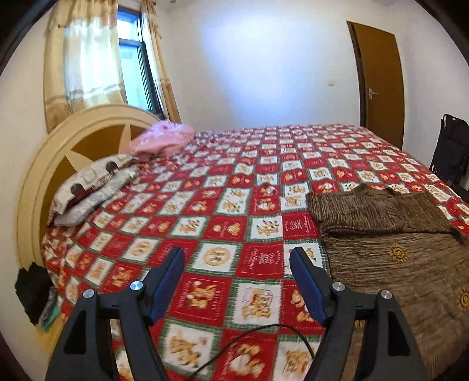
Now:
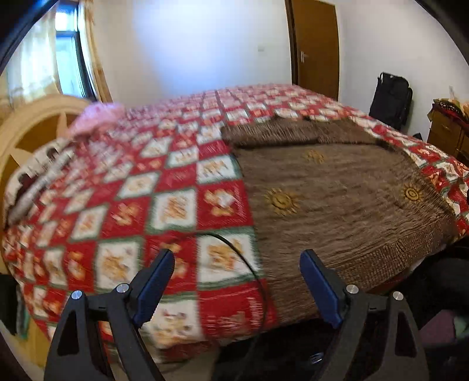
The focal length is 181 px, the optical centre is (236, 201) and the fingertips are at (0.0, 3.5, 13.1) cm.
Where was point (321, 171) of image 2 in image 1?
[401, 275]
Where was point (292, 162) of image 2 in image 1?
[378, 261]
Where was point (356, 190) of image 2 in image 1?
[424, 299]
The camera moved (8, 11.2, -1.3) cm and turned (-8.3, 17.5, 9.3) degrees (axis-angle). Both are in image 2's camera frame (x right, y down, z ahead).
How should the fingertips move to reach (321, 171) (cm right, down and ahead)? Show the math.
Match in image 1: (401, 275)
Lens distortion: too large to triangulate
Depth ≈ 31.6 cm
Right of the camera ≈ 16.2 cm
Down from the camera ≈ -5.9 cm
From the fingertips = (right, down, depth) − fingertips = (16.2, -5.9, 31.6) − (0.0, 3.5, 13.1) = (16.2, -9.4, 18.5) cm
Between the fingers? no
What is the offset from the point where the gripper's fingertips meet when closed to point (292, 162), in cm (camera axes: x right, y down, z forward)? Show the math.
Match in image 1: (378, 261)
Lens distortion: too large to triangulate
Depth ≈ 34.3 cm
Right of the camera ≈ 11.1 cm
Down from the camera ≈ -7.9 cm
From the fingertips = (right, down, depth) − fingertips = (11.1, -7.9, 34.3) − (0.0, 3.5, 13.1) = (11.1, -11.4, 21.2) cm
Between the fingers? no
